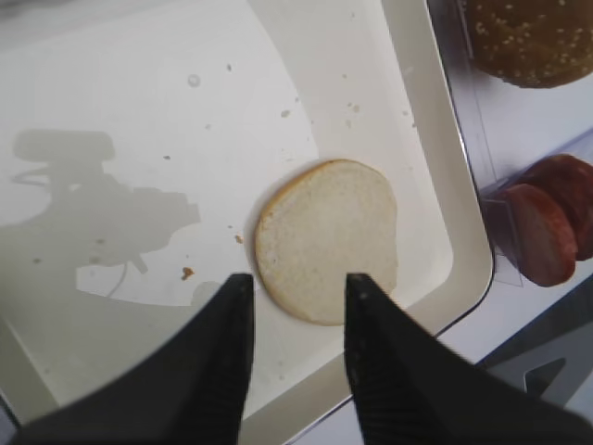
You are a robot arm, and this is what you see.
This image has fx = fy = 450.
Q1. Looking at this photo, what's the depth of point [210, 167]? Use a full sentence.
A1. The camera is separated from point [210, 167] by 22.5 cm.

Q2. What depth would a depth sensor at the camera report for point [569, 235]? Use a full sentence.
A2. The range from the camera to point [569, 235] is 24.5 cm.

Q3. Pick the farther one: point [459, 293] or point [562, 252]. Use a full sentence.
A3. Comparing point [459, 293] with point [562, 252], the object at greater depth is point [459, 293].

